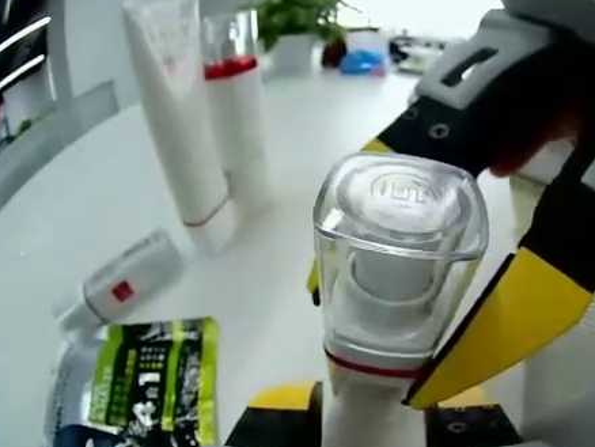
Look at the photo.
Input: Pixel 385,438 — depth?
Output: 105 millimeters
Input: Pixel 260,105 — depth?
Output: 212 millimeters
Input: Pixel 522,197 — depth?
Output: 238 millimeters
